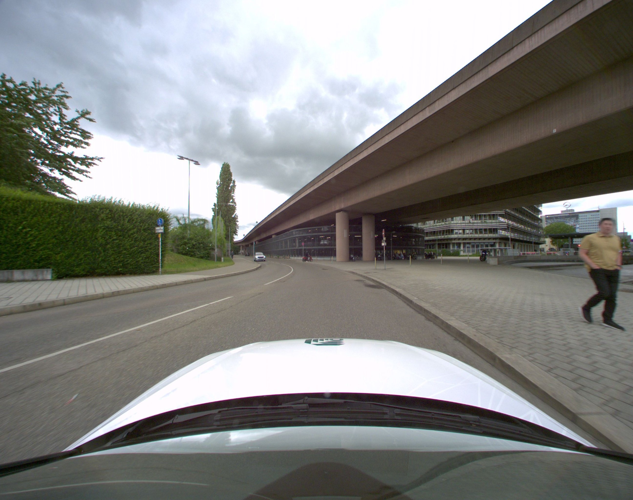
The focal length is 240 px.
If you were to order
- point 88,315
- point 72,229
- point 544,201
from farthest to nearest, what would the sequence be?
point 544,201 → point 72,229 → point 88,315

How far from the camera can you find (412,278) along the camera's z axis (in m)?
11.2

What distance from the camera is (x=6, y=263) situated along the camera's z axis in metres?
9.90

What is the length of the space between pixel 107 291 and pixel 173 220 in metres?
7.61

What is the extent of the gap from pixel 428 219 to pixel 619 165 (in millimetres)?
25290

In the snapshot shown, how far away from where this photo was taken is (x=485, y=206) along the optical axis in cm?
3318

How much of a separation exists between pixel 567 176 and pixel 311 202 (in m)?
32.0

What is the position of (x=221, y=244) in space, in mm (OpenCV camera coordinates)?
(-14677, -652, 34982)

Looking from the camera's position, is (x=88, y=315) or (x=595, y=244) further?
(x=88, y=315)

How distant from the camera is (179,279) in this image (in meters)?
12.0

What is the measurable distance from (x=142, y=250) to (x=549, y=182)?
36637 millimetres

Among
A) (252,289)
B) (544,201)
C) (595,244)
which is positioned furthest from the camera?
(544,201)

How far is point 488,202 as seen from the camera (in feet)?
101

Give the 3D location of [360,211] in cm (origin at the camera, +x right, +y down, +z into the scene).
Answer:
(613, -568, 3643)

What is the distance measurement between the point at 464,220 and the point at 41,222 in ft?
276

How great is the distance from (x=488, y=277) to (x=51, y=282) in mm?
19393

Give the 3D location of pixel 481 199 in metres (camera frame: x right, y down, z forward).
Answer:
(21.17, -6.37, 31.24)

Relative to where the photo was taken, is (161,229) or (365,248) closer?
(161,229)

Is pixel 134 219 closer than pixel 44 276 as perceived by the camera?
No

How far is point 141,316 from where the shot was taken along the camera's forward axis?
566 cm

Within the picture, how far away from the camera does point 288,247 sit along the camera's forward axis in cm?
5635

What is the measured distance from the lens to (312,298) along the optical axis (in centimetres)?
760

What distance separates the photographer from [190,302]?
7.20m
